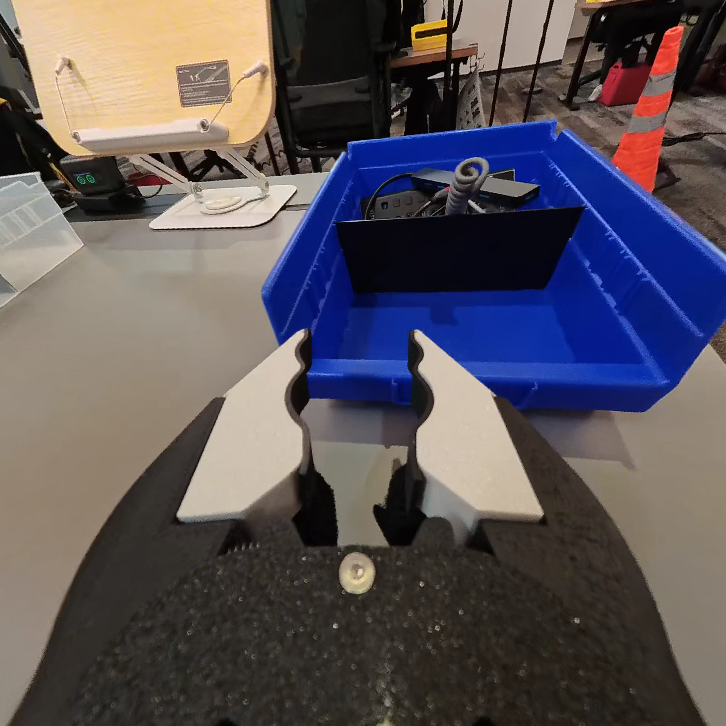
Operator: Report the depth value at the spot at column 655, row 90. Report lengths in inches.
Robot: Around 44.2 inches
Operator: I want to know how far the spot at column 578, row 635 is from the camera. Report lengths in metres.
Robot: Around 0.043 metres
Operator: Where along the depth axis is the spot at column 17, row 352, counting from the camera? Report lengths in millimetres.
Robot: Around 322 millimetres
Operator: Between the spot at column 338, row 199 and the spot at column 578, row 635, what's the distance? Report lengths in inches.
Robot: Around 12.2 inches
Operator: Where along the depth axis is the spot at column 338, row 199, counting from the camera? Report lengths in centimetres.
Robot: Around 28.2 centimetres
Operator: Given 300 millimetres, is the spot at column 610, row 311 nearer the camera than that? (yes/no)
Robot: Yes
